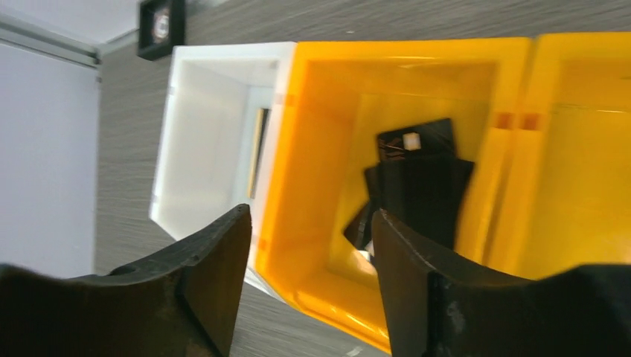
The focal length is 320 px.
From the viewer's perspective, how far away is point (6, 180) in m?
0.45

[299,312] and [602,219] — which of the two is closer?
[602,219]

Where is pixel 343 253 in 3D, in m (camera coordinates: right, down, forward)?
(0.020, 0.058, 0.252)

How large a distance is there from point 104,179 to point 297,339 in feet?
1.22

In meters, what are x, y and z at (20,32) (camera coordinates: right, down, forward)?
(-0.413, -0.205, 0.445)

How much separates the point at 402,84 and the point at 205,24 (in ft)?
0.85

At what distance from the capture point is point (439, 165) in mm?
206

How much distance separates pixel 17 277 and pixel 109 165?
494 millimetres

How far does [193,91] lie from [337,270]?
0.19 metres

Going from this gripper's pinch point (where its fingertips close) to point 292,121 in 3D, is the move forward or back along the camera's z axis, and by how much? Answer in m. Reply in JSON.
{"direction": "forward", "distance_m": 0.053}

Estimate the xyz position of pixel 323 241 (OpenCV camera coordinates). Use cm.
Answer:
(0.5, 4.8, 25.2)

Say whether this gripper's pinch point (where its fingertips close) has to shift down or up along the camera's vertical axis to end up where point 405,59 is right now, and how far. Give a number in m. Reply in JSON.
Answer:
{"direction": "up", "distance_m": 0.077}

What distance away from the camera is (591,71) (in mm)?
136

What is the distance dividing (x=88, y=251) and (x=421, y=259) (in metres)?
0.55

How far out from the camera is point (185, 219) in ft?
0.98

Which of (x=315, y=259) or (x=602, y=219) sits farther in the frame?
(x=315, y=259)

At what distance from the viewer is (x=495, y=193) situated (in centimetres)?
15.0

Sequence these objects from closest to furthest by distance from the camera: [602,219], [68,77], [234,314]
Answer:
[234,314] → [602,219] → [68,77]

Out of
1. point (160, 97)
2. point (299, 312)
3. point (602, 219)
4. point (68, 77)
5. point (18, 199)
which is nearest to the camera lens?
point (602, 219)

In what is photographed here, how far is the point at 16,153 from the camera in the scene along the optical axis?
17.94 inches

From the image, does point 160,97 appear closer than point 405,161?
No

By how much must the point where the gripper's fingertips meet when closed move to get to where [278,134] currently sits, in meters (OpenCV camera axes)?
(-0.022, -0.046, 0.059)

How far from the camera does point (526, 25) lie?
193 mm

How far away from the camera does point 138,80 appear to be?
0.42 meters

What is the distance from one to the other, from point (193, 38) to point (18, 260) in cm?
40.9

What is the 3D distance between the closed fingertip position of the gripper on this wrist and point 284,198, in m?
0.07

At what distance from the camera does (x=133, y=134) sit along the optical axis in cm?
42.3
